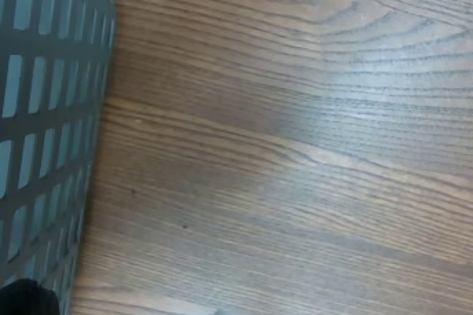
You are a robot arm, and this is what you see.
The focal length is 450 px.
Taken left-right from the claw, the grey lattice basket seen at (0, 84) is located 4.0 inches left.
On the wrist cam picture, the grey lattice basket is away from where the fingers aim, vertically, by 0.8 inches up.
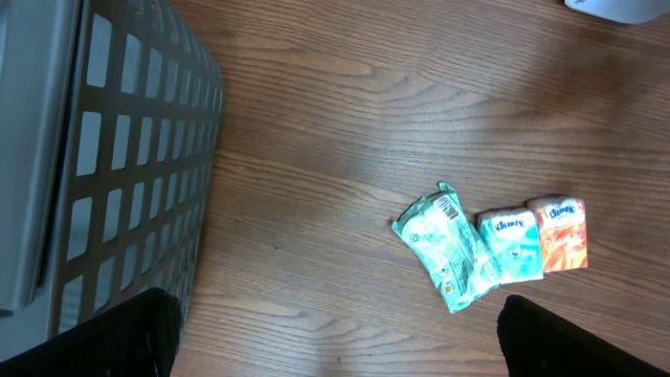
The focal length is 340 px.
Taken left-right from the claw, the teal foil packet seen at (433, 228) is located 4.0 inches right.
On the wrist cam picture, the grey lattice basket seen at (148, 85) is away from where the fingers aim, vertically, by 1.7 inches up.
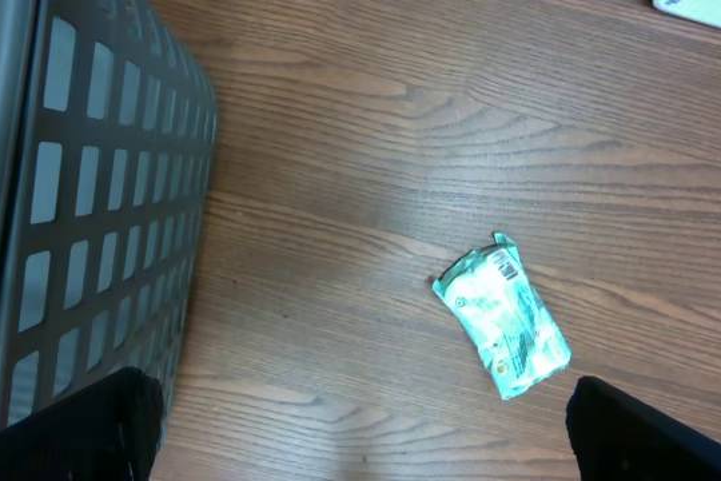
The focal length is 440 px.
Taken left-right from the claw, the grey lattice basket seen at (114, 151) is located 3.9 inches left.
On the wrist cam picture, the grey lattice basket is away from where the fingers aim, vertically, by 1.1 inches up.
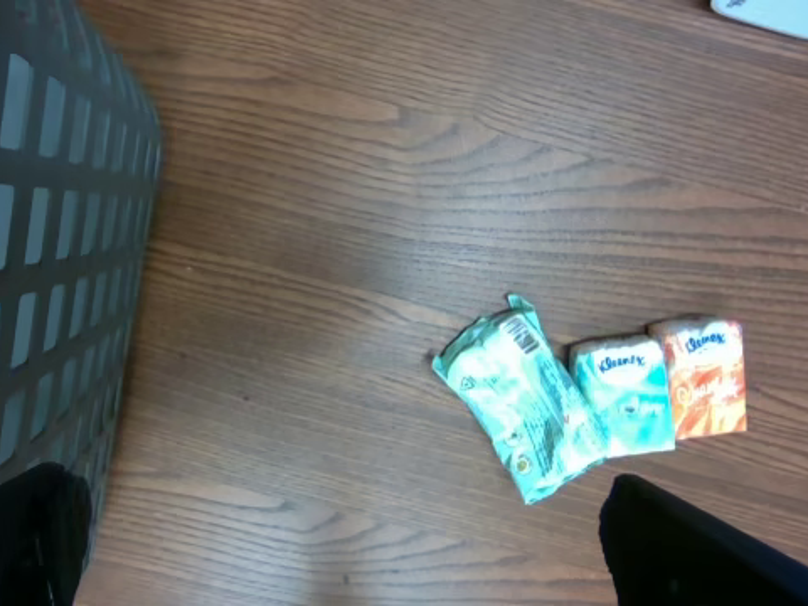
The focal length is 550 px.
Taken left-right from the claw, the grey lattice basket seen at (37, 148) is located 3.8 inches left.
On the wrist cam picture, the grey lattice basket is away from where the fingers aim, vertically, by 1.6 inches up.
